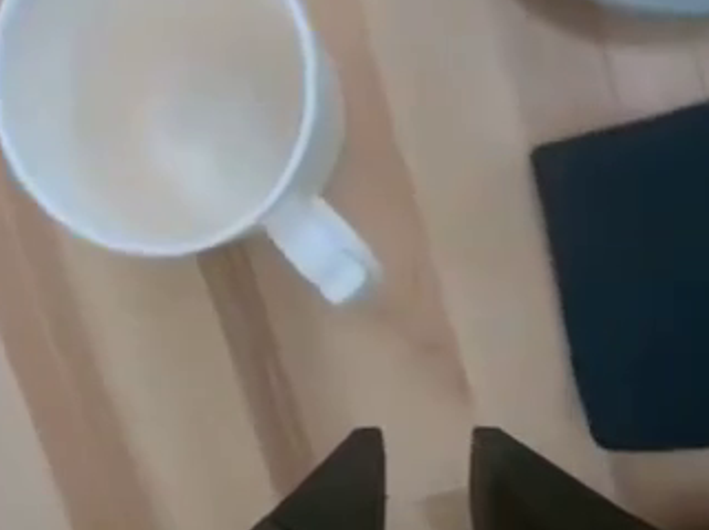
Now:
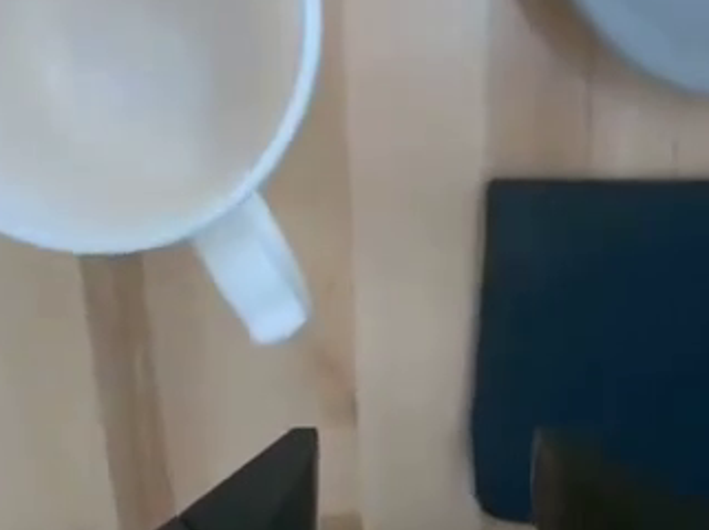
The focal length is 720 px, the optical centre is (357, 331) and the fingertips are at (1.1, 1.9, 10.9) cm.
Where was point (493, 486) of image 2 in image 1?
[606, 426]
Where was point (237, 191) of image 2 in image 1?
[284, 175]
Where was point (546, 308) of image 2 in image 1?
[613, 251]
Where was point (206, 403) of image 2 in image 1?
[334, 399]
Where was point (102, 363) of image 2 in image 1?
[244, 376]
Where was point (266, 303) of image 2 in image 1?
[333, 270]
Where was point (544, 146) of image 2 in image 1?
[574, 110]
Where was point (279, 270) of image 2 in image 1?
[339, 240]
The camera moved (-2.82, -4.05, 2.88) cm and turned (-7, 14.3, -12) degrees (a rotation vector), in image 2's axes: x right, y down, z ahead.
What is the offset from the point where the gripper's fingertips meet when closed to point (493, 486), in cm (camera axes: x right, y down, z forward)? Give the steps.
Match in image 1: (606, 426)
Lens distortion: small
Corrected for the turn = (606, 426) rotated by (7, -14.3, 12) degrees = (402, 364)
Shift in y = 364 - 486 = -122 px
Pixels from centre = 364 - 331 = 33 px
Depth = (focal length * move down - pixels from centre * move ahead) / shift = (720 * (-4.05) - 33 * 2.88) / (-122) = (-2916 - 95.04) / (-122) = -3011.04 / (-122) = 24.7 cm
Right of the camera = (x - centre x) * depth / focal length = (493 - 357) * 24.7 / 720 = 4.7 cm
Down from the camera = (y - centre y) * depth / focal length = (486 - 331) * 24.7 / 720 = 5.3 cm
From the fingertips = (right, down, depth) - fingertips = (4.7, 5.3, 24.7) - (1.1, 1.9, 10.9) = (3.6, 3.4, 13.8) cm
Would closing now pinch that exact spot? no
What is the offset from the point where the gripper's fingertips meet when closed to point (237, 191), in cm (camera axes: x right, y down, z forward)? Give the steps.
Match in image 1: (284, 175)
Lens distortion: small
Corrected for the turn = (284, 175) rotated by (7, -14.3, 12) degrees = (137, 36)
Shift in y = 36 - 191 = -155 px
Pixels from centre = 36 - 331 = -295 px
Depth = (focal length * move down - pixels from centre * move ahead) / shift = (720 * (-4.05) - (-295) * 2.88) / (-155) = (-2916 - (-849.6)) / (-155) = -2066.4 / (-155) = 13.3 cm
Right of the camera = (x - centre x) * depth / focal length = (237 - 357) * 13.3 / 720 = -2.2 cm
Down from the camera = (y - centre y) * depth / focal length = (191 - 331) * 13.3 / 720 = -2.6 cm
From the fingertips = (right, down, depth) - fingertips = (-2.2, -2.6, 13.3) - (1.1, 1.9, 10.9) = (-3.3, -4.5, 2.4) cm
Would closing now pinch that exact spot? no
